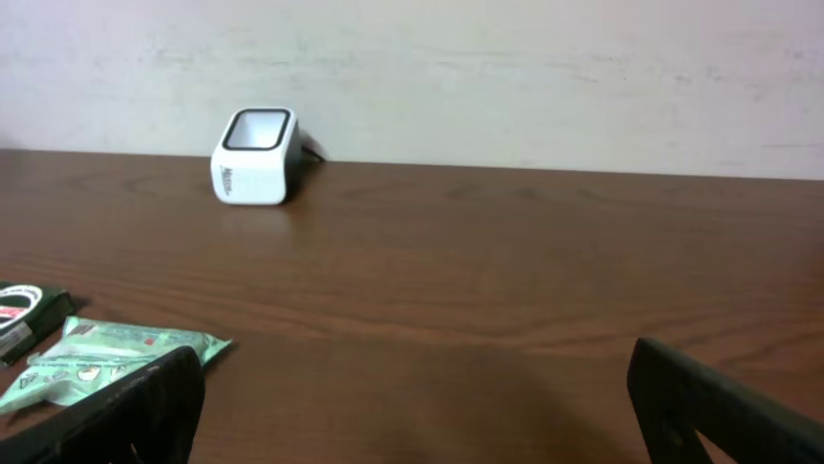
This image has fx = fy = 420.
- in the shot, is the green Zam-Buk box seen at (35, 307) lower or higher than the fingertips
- Higher
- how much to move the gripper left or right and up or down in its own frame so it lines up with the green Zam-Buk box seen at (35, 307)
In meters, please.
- Left: 0.284 meters / down: 0.112 meters
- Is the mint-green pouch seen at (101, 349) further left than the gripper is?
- Yes
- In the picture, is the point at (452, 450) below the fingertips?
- Yes
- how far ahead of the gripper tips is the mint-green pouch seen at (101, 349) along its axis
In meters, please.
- 0.143 meters
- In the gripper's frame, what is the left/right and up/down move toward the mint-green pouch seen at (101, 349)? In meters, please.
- Left: 0.205 meters / down: 0.115 meters
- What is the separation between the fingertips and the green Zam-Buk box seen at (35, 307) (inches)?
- 14.1 inches
